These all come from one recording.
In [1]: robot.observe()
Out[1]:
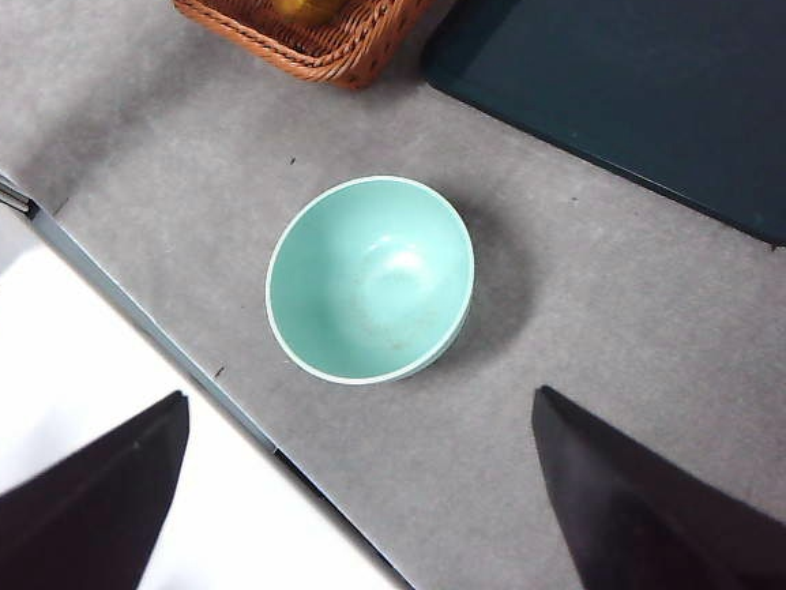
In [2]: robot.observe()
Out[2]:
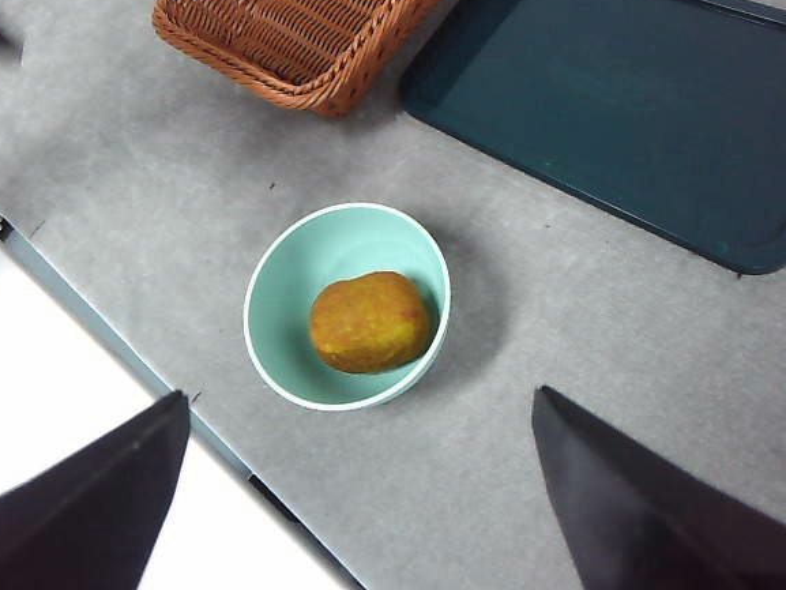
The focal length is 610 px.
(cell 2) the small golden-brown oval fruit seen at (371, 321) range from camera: 336 millimetres.
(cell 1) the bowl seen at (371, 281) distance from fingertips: 260 millimetres.
